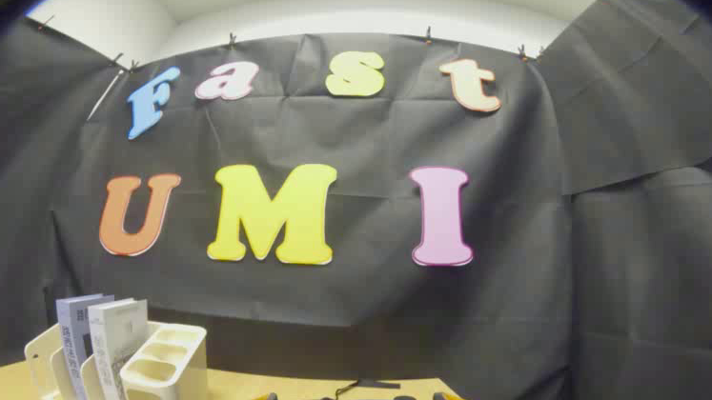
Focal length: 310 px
What is the depth value of the point at 123,391 (centimetres)? Answer: 31.2 centimeters
How far off is the point at 320,117 from whoever took this picture (centimetres)? Answer: 94.2 centimeters
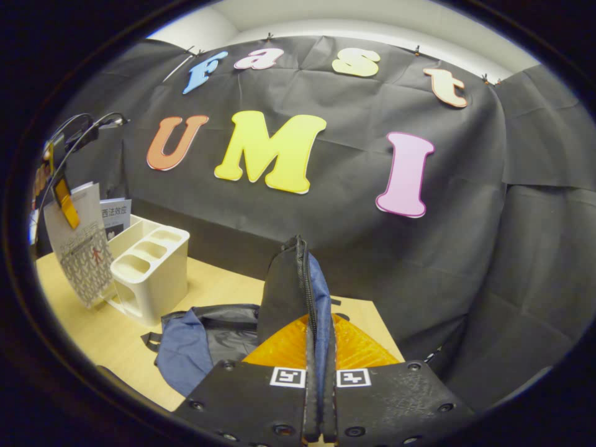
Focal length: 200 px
What is the depth value of the bag located at 198,347 (centimetres)? Answer: 29.9 centimeters
How far off is the bookshelf located at 149,273 from whoever took this picture (centimetres)? Answer: 29.8 centimeters
